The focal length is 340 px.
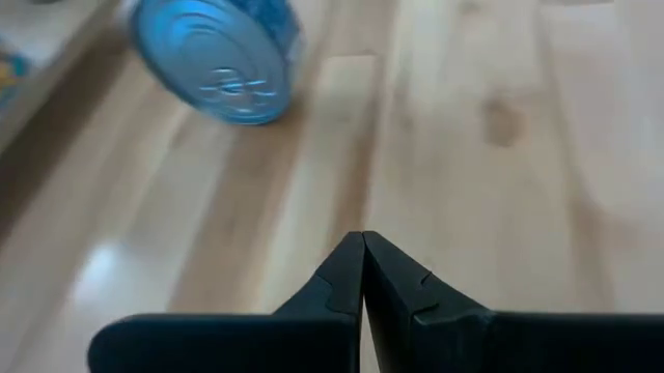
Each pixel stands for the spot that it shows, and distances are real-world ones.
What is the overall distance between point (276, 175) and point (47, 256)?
135 millimetres

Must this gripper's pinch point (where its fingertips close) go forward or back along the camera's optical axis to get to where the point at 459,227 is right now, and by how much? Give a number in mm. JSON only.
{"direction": "forward", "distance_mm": 42}

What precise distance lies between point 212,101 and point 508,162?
16.0 cm

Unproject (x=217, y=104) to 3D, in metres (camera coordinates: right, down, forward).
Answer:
(-0.066, -0.048, 0.189)

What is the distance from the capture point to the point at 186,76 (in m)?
0.177

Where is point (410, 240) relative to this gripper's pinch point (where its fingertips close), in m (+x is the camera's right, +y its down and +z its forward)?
(0.024, 0.004, 0.043)

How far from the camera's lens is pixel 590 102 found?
0.173 m

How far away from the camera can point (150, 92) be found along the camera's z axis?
24.4 cm

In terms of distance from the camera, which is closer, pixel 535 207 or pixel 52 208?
pixel 535 207

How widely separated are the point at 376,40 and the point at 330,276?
0.199 meters

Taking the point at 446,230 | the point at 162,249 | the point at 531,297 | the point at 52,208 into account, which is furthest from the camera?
the point at 52,208

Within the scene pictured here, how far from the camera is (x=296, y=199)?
175 mm

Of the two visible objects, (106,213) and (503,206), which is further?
(106,213)

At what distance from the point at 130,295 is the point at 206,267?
4.0 cm

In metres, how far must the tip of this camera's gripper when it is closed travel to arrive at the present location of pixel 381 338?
0.033

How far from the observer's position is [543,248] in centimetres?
14.0

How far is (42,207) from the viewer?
204 mm

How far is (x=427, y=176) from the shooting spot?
0.168 meters

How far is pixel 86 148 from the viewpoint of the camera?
0.225 metres

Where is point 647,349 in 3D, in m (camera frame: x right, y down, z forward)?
(0.034, 0.017, 0.036)

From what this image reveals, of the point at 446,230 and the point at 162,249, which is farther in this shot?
the point at 162,249

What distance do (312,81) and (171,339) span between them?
0.203m

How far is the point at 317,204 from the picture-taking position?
0.171 m

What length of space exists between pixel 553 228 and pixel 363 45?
162 mm

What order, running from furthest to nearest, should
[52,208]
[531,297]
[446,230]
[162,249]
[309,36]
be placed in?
[309,36], [52,208], [162,249], [446,230], [531,297]

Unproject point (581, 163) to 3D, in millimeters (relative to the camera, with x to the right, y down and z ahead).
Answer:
(116, -12, 157)

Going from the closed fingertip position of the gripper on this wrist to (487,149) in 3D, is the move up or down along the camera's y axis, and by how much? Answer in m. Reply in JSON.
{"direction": "up", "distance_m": 0.039}
